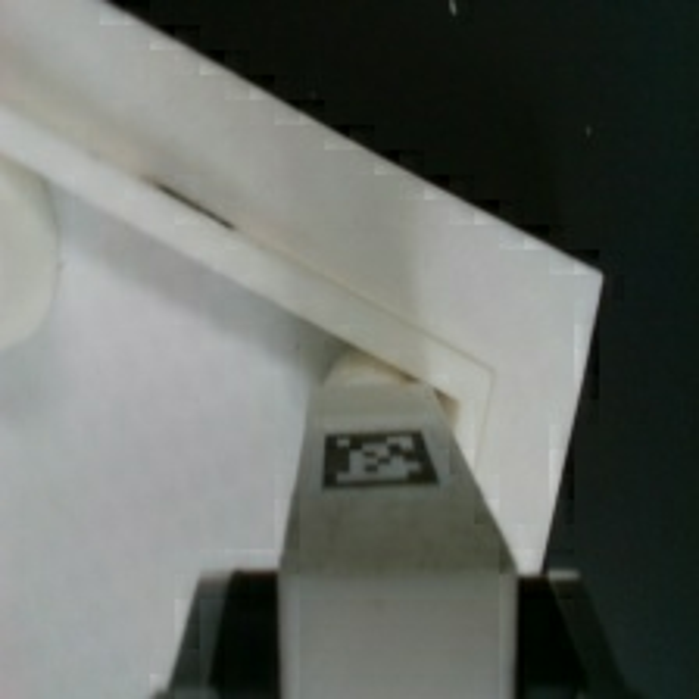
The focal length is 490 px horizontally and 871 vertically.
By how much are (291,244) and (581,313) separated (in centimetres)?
7.3

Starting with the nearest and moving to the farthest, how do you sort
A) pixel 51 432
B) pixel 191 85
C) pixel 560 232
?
pixel 191 85 < pixel 560 232 < pixel 51 432

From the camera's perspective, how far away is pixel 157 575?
17.0cm

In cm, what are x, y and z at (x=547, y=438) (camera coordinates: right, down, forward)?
(4.9, 1.3, 12.5)

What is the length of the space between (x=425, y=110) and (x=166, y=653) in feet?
0.442

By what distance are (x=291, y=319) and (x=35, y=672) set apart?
0.121m

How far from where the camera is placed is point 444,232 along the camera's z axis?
0.124 metres

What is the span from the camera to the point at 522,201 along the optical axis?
0.484ft

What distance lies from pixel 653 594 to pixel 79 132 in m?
0.184

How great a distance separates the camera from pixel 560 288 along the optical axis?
0.122m

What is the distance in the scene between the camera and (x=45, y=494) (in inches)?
6.72

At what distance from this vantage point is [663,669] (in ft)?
0.516

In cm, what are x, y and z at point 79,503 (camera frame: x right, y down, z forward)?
(-9.4, 3.1, 17.0)

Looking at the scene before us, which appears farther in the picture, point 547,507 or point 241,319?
point 241,319

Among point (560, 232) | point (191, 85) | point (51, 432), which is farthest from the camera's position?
point (51, 432)

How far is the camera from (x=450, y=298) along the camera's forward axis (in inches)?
4.93

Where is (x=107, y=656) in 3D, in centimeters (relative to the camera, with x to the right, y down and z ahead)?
(-8.7, 6.2, 17.5)

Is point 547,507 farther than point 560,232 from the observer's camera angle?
No

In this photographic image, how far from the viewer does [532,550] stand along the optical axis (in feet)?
0.419

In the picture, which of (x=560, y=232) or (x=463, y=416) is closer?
(x=463, y=416)

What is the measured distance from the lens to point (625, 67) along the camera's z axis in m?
0.142

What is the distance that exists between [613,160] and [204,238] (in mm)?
117

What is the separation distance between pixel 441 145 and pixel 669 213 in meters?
0.067
